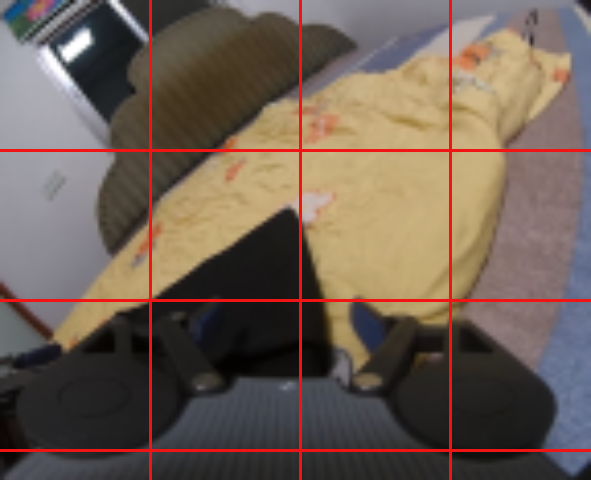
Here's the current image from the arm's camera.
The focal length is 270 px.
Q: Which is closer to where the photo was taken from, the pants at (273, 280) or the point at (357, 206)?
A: the pants at (273, 280)
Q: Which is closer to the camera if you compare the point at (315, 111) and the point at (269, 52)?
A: the point at (315, 111)
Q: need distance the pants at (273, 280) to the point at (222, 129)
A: about 1.5 m
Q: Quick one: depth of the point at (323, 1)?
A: about 1.5 m
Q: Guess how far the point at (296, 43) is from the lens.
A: about 1.5 m
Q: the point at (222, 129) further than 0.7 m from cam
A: yep
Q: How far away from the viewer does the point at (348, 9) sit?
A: about 1.5 m
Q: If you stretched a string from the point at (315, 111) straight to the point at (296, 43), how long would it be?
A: about 1.4 m
